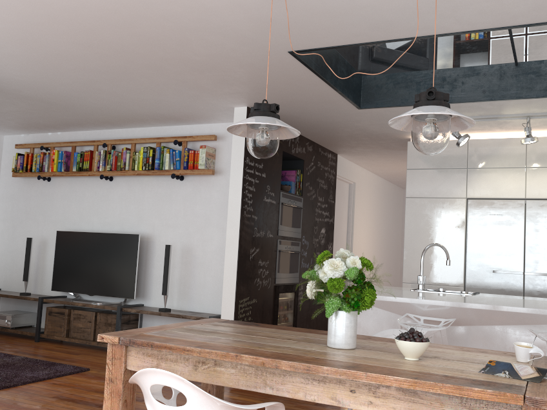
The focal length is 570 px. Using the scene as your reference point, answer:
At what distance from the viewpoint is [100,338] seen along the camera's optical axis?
8.47 feet

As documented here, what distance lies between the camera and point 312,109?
535cm

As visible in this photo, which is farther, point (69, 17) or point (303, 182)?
point (303, 182)

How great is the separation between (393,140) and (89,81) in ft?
11.0

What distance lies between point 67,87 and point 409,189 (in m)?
3.56

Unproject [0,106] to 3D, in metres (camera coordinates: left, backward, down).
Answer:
(2.82, -5.98, -1.02)

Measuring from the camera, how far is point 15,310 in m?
7.18

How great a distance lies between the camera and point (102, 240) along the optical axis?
6.47 meters

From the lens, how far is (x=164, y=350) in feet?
7.93

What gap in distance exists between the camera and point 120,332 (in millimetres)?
2659

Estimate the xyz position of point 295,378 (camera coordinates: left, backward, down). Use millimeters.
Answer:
(-83, -2199, 666)

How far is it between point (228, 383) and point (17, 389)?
282 centimetres

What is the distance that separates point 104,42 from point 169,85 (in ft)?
3.21

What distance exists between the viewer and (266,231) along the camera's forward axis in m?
5.77

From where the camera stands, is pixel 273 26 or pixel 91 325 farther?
pixel 91 325

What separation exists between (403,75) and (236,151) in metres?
1.67

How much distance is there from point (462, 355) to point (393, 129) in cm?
379

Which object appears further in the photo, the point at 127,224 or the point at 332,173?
the point at 332,173

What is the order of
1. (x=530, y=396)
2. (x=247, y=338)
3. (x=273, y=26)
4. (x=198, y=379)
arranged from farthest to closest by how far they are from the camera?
(x=273, y=26) > (x=247, y=338) > (x=198, y=379) > (x=530, y=396)

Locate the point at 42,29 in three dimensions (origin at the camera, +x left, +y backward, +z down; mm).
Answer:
(1502, -3760, -1141)

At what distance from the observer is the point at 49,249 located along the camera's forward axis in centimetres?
708

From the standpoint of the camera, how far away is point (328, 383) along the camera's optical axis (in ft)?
7.01

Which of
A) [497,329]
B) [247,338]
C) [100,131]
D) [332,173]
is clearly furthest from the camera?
[332,173]
